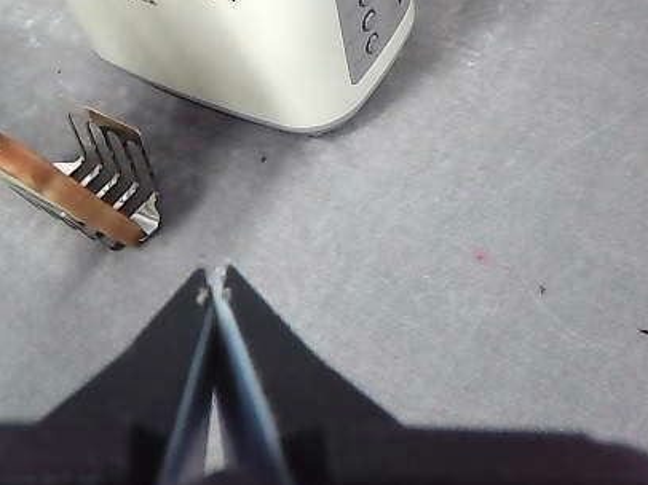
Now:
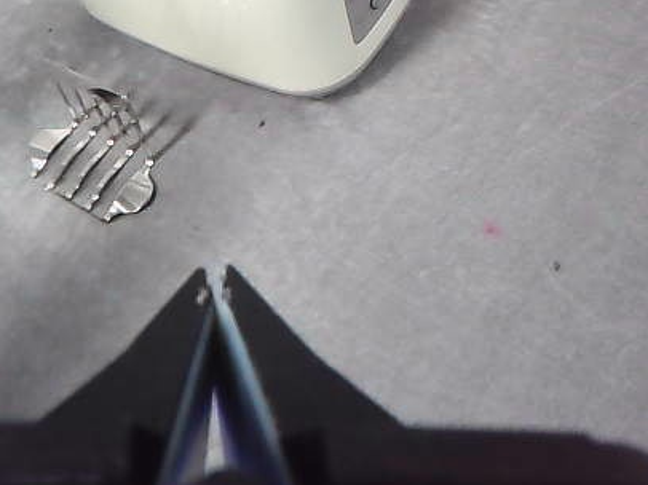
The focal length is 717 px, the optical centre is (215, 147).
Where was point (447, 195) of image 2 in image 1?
[439, 225]
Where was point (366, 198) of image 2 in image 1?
[363, 228]
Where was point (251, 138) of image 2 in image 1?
[253, 172]
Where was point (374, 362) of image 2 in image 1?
[373, 381]
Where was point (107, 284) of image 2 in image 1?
[115, 309]
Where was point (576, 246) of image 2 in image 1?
[559, 271]
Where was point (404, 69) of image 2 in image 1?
[396, 110]
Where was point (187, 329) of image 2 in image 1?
on the gripper
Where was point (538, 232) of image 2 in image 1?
[524, 258]
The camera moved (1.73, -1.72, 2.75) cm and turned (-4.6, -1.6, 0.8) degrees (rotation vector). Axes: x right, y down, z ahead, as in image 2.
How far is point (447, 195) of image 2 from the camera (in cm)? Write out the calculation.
Same point in image 1: (439, 225)
Lens distortion: small
With the camera's turn undone = (439, 225) rotated by (4.6, 1.6, -0.8) degrees = (461, 164)
Shift in y = 164 - 195 = -31 px
Pixels from centre = 164 - 147 = 17 px
Depth = (focal length * move down - pixels from centre * move ahead) / shift = (717 * (-1.72) - 17 * 2.75) / (-31) = (-1233.24 - 46.75) / (-31) = -1279.99 / (-31) = 41.3 cm
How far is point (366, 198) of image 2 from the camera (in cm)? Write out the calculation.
Same point in image 1: (363, 228)
Lens distortion: small
With the camera's turn undone = (363, 228) rotated by (4.6, 1.6, -0.8) degrees = (384, 168)
Shift in y = 168 - 198 = -30 px
Pixels from centre = 168 - 147 = 21 px
Depth = (focal length * move down - pixels from centre * move ahead) / shift = (717 * (-1.72) - 21 * 2.75) / (-30) = (-1233.24 - 57.75) / (-30) = -1290.99 / (-30) = 43.0 cm
